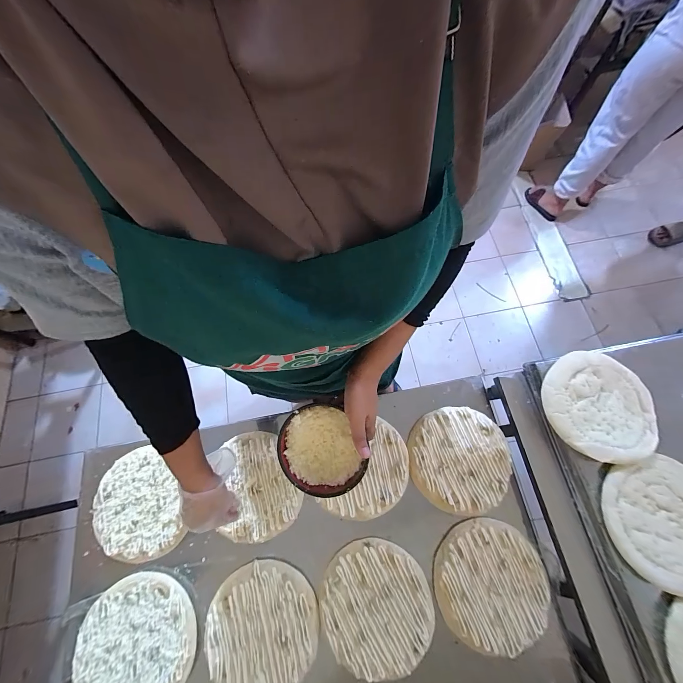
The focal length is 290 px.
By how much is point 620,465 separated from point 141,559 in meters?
0.892

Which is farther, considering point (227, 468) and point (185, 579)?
point (185, 579)

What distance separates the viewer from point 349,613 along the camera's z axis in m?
0.511

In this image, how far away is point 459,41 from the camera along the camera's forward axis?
14.1 cm

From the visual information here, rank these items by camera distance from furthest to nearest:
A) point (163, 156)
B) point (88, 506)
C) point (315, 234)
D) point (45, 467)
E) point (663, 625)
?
point (45, 467) → point (88, 506) → point (663, 625) → point (315, 234) → point (163, 156)

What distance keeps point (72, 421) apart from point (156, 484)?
1153mm

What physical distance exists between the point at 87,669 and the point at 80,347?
139.7 cm

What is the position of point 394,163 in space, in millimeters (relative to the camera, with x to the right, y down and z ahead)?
(31, -103, 167)

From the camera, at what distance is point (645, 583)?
0.458 metres

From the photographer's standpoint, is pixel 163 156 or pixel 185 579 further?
pixel 185 579

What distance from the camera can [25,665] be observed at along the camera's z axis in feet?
3.468

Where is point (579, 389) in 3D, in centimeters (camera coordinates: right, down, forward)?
(45.4, 9.2, 54.7)

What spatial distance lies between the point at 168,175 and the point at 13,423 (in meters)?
1.927

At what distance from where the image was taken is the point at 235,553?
0.559 meters

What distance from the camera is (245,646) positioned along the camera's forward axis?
1.648 ft

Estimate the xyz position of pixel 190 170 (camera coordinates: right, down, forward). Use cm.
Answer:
(-7.3, -8.2, 13.8)

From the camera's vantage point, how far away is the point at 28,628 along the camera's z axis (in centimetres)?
109.5

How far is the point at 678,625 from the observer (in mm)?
441

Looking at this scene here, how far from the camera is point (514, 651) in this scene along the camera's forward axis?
0.479 meters

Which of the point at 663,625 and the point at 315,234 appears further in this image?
the point at 663,625

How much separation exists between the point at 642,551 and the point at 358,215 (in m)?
0.695

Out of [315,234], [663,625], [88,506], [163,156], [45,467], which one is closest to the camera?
[163,156]

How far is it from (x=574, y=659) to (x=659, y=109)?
6.098 feet
